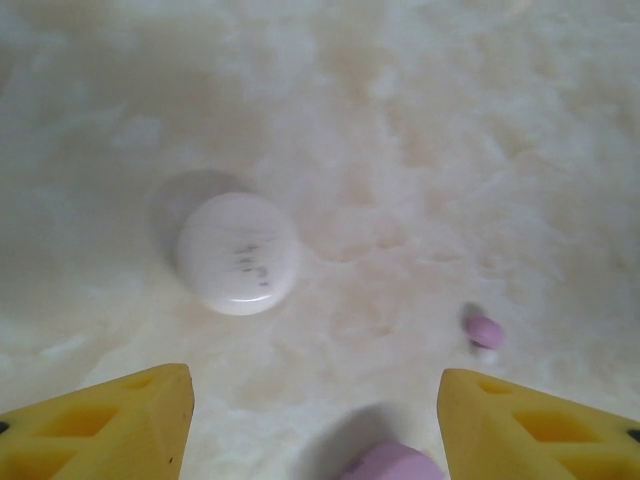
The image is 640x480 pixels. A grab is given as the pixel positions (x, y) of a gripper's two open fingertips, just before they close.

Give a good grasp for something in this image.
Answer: [[467, 360], [489, 305]]

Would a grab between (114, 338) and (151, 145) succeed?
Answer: No

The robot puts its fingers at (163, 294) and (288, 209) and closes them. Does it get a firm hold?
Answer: Yes

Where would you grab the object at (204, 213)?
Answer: [[209, 175], [262, 335]]

